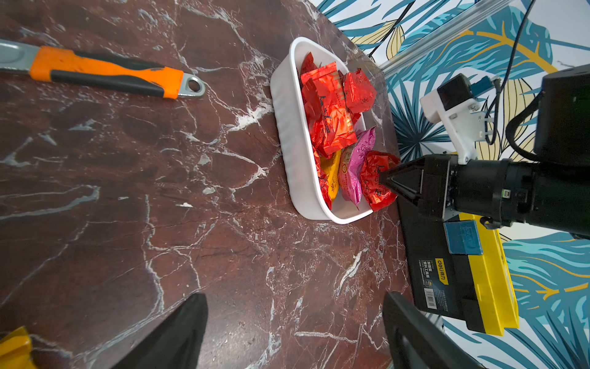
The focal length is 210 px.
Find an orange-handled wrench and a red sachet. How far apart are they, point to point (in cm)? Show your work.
Orange-handled wrench: pixel (52, 64), depth ~ 14.7 cm
Red sachet: pixel (379, 162), depth ~ 30.3 cm
Difference in the image plane ~ 30.3 cm
Depth difference = 30.3 - 14.7 = 15.6 cm
Distance = sqrt(difference in the image plane**2 + depth difference**2) = sqrt(30.3**2 + 15.6**2) = 34.1 cm
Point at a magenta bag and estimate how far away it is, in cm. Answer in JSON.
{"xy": [355, 152], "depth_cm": 31.4}
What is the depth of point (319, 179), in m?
0.268
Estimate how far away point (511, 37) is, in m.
0.534
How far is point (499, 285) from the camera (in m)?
0.410
